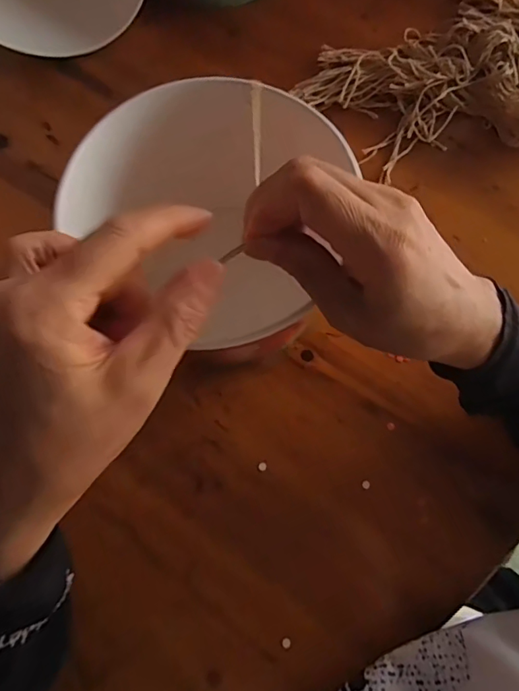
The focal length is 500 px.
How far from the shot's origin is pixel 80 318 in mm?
172

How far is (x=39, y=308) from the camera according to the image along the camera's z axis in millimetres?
163

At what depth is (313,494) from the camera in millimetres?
356

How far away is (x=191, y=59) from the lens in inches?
17.14

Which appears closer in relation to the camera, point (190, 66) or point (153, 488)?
point (153, 488)

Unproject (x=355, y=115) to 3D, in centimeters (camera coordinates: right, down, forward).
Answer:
(8.7, -21.0, 42.6)

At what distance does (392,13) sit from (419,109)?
4.90 inches

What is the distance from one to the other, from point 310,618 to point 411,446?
12.8cm

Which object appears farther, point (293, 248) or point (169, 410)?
point (169, 410)

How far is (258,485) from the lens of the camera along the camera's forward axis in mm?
357

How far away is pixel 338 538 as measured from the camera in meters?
0.35

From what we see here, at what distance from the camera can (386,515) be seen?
0.35m

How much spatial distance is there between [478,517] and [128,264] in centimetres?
29.3

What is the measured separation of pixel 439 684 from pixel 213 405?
21.2cm

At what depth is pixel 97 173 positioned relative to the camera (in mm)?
270

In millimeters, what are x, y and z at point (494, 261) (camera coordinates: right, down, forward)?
(195, -70, 393)

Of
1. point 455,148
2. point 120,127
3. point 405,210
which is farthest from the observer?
point 455,148

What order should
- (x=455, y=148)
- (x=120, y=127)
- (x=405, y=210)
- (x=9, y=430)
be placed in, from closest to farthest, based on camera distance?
1. (x=9, y=430)
2. (x=405, y=210)
3. (x=120, y=127)
4. (x=455, y=148)

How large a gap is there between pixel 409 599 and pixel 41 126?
0.47m

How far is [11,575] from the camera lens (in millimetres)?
195

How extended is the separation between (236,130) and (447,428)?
24.7 centimetres

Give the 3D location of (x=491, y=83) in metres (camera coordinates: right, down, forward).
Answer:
(0.207, -0.233, 0.407)
